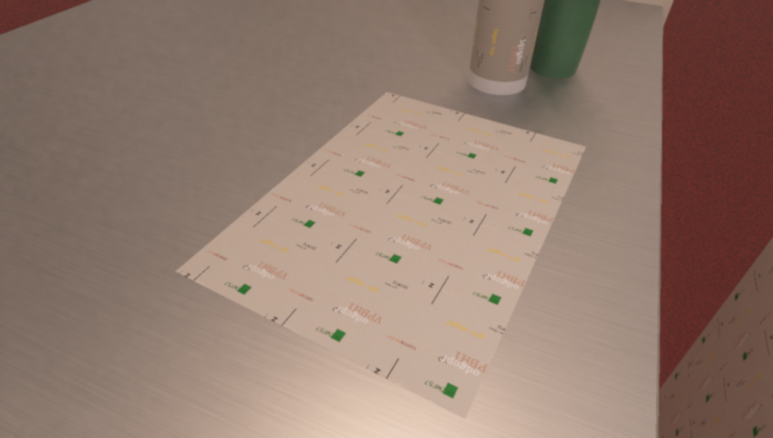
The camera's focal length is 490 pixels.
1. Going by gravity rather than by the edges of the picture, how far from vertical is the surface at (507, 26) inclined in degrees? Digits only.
0
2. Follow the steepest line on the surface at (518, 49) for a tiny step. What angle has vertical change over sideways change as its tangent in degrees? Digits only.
90
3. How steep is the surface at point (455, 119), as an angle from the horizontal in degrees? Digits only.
0
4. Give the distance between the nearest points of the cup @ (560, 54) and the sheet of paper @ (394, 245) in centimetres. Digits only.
12.4
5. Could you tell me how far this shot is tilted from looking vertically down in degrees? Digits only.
48
